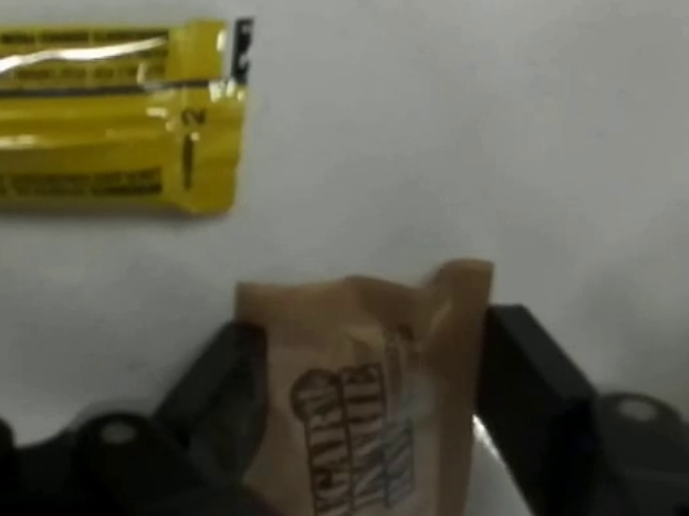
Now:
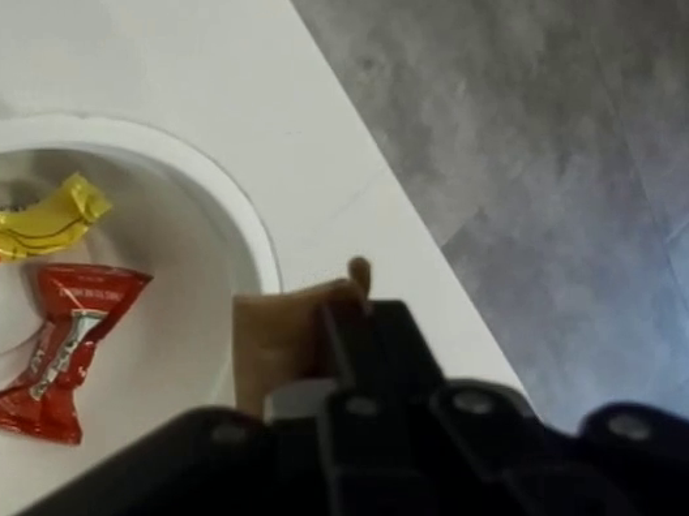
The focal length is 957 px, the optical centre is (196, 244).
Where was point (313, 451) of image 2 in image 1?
on the gripper
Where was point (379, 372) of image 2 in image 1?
on the gripper
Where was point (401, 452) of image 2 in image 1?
on the gripper
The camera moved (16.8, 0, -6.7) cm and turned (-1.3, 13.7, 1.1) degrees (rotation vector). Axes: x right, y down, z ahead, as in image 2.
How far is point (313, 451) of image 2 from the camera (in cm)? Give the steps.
Same point in image 1: it moves with the camera, so can't triangulate
Depth: about 12.4 cm
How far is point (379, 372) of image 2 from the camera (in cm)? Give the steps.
Same point in image 1: it moves with the camera, so can't triangulate
Depth: about 13.9 cm
